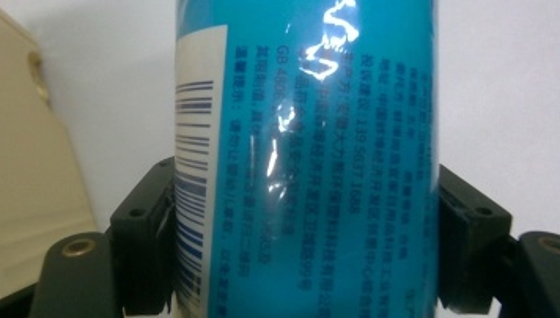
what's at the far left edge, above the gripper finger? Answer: It's part of a beige or cream object with a smooth surface, but I can't tell exactly what it is.
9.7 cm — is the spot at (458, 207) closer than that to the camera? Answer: Yes.
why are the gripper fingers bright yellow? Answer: They aren't, they're black.
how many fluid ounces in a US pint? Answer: There are 16 US fluid ounces in a US pint.
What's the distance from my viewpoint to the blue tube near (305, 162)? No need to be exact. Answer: 6 cm.
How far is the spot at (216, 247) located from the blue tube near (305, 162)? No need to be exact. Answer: 2 cm.
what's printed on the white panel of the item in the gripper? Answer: It has a barcode made of dark stripes.
